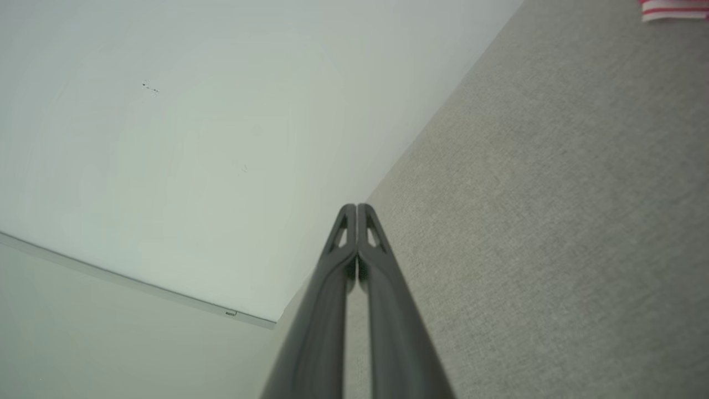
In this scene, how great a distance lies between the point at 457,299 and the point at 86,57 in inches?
32.45

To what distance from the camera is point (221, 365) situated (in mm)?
980

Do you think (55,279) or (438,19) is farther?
(55,279)

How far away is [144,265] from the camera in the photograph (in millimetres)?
922

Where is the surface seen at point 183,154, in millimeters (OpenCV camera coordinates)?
(-426, -107, 676)

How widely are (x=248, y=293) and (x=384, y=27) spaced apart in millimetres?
941

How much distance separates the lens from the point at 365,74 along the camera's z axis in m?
0.558

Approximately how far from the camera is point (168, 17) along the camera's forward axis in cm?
50.7

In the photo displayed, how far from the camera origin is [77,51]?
542mm

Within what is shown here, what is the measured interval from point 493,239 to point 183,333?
1169mm

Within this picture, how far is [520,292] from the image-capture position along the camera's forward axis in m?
0.171

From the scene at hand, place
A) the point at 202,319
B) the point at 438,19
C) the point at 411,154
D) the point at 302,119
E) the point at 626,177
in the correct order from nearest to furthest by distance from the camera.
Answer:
1. the point at 626,177
2. the point at 411,154
3. the point at 438,19
4. the point at 302,119
5. the point at 202,319

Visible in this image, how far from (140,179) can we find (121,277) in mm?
487

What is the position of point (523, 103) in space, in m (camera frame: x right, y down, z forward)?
(0.152, -0.083, 0.239)

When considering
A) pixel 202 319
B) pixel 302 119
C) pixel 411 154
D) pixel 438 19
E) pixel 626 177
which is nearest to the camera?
pixel 626 177

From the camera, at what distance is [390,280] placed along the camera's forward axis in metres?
0.073

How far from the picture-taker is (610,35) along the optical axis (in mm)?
191

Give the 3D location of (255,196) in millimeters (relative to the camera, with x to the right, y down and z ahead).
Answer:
(-266, -2, 739)

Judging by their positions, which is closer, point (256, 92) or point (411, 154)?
point (411, 154)

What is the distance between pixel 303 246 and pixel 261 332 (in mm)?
563

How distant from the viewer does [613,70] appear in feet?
0.583

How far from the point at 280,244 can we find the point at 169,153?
0.383 metres

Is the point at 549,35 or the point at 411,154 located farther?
the point at 411,154
